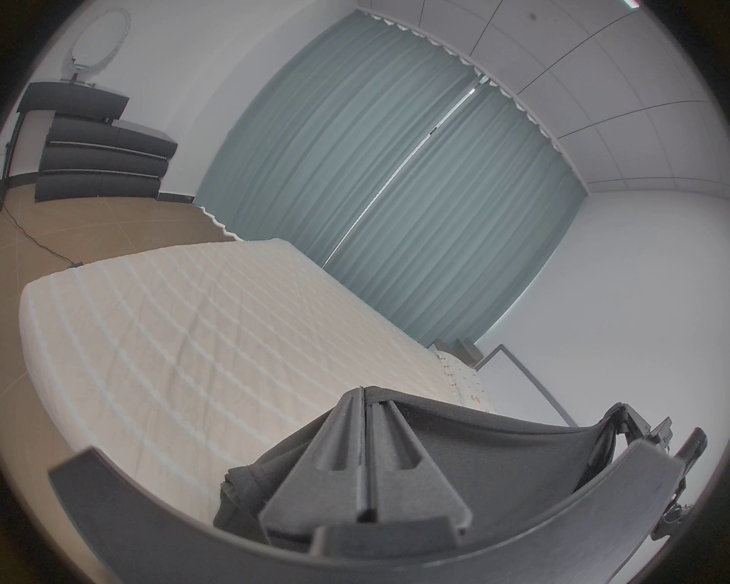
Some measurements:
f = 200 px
[INFO] depth at the spot at pixel <516, 355>: 4.3 feet
[INFO] closer to camera (the spot at pixel <259, 316> vs the spot at pixel <268, 145>): The spot at pixel <259, 316>
[INFO] depth at the spot at pixel <324, 186>: 5.1 feet
[INFO] the spot at pixel <287, 129> depth (from camera): 4.6 feet
[INFO] camera depth of the spot at pixel <229, 132>: 4.6 feet
[INFO] measured depth of the spot at pixel <426, 315>: 6.0 feet
